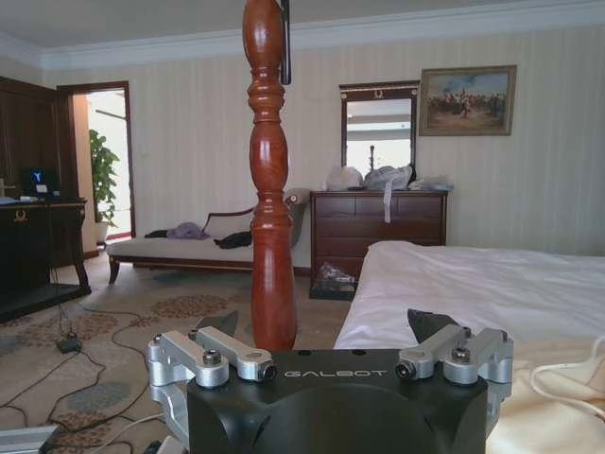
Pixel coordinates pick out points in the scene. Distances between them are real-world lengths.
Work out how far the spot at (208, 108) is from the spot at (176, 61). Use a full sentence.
Measured in 3D, the distance from the spot at (208, 108) to the spot at (176, 61) is 62.5 cm.

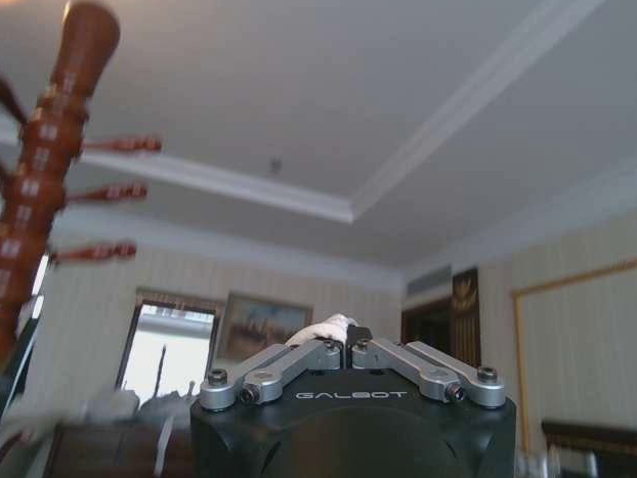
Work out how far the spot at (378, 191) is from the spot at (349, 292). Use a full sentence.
Measured in 3D, the distance from the spot at (378, 191) to the spot at (349, 292) is 158.0 cm.

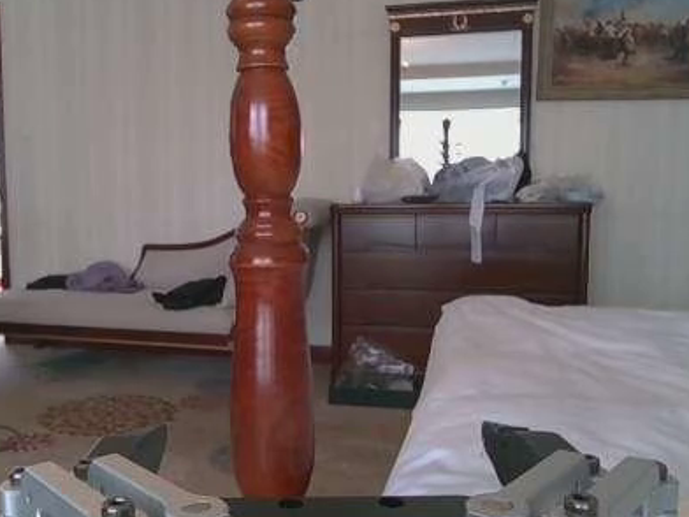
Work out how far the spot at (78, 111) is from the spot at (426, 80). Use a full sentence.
Measured in 3D, the distance from the spot at (78, 111) to the spot at (426, 80) is 205.3 cm.

